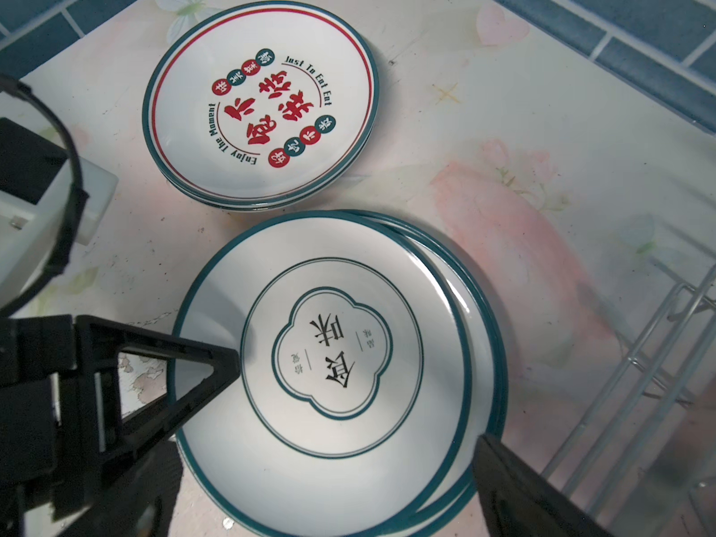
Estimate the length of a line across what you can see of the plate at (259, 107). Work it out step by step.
Actual span ≈ 19.9 cm
Edge pixels: (143, 106), (377, 106)
Apparent span = 377 - 143 = 234 px
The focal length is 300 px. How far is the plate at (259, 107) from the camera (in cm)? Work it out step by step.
Depth = focal length × actual span / apparent span = 300 × 19.9 / 234 = 25.5 cm
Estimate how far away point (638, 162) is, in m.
0.247
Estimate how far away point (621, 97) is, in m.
0.264
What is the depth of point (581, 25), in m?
0.293
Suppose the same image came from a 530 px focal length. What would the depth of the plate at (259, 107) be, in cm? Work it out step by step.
Depth = focal length × actual span / apparent span = 530 × 19.9 / 234 = 45.1 cm
